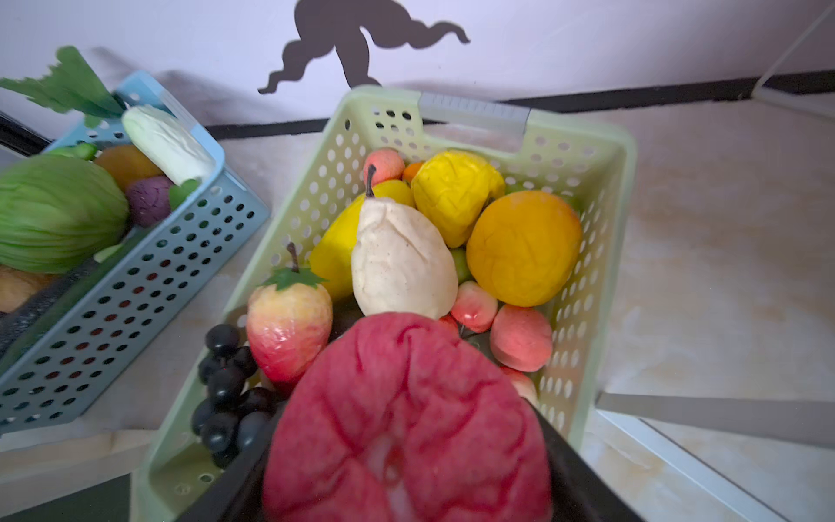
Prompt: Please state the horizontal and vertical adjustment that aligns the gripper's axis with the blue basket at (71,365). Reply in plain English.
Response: The in-plane displacement from the gripper axis to the blue basket at (71,365) amounts to 28.5 centimetres left and 10.9 centimetres down.

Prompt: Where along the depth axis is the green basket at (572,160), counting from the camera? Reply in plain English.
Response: It's roughly 20.1 centimetres from the lens.

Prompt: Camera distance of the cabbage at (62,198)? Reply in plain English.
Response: The camera is 24.3 centimetres from the cabbage at (62,198).

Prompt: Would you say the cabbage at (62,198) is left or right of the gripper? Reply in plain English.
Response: I'm going with left.

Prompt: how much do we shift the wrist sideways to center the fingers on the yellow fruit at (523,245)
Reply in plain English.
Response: 7.2 centimetres right.

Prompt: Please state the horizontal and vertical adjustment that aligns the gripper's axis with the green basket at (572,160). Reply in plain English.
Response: To line the gripper up with the green basket at (572,160) in its own frame, it should move 11.6 centimetres right and 4.8 centimetres up.

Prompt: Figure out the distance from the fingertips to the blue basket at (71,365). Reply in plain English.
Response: Estimated at 32.8 centimetres.

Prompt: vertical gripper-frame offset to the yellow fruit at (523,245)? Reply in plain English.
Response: Target offset 1.0 centimetres up.

